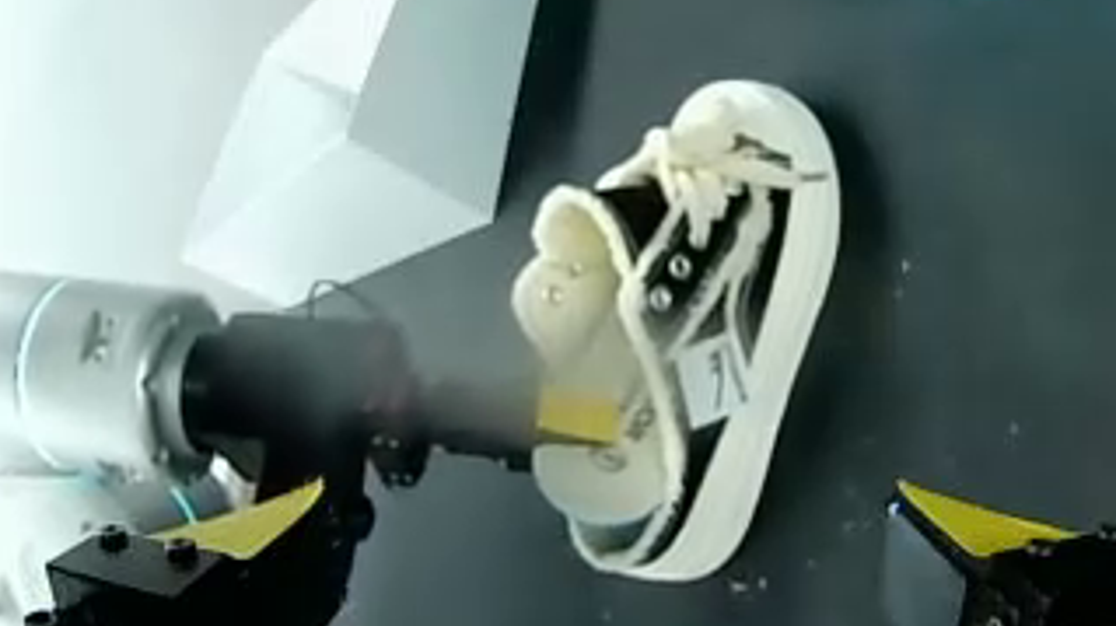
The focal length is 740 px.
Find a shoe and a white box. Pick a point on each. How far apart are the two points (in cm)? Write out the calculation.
Shoe: pixel (669, 288), depth ≈ 30.0 cm
White box: pixel (358, 162), depth ≈ 50.9 cm
Offset in the image plane ≈ 21.9 cm
Depth offset = 50.9 - 30.0 = 20.9 cm
Distance = √(offset in the image plane² + depth offset²) = √(21.9² + 20.9²) = 30.3 cm
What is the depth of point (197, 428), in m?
0.280
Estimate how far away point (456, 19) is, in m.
0.594
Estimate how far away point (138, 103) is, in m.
1.464
